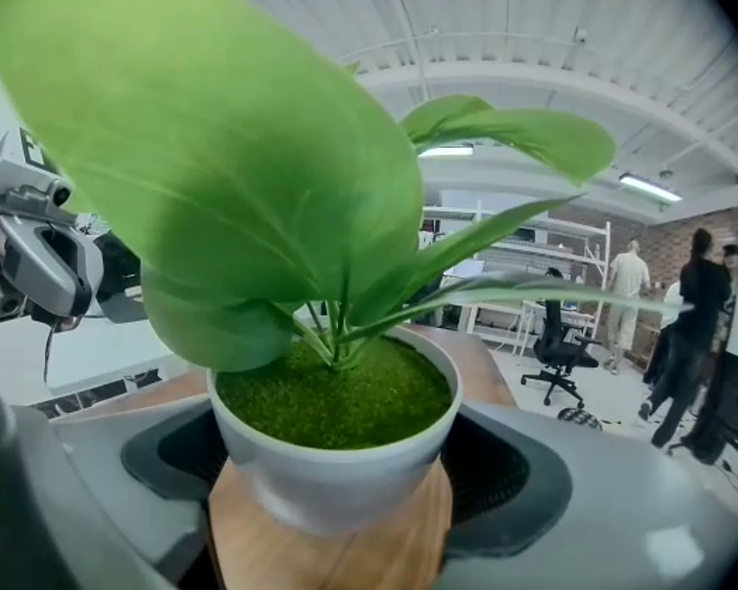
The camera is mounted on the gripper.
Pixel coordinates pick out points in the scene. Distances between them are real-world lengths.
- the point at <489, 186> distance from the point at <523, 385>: 290 cm
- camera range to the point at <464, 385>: 42 cm
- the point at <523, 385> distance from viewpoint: 188 cm
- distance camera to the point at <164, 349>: 30 cm
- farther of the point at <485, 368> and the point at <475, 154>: the point at <475, 154>
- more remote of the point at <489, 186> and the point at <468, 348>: the point at <489, 186>
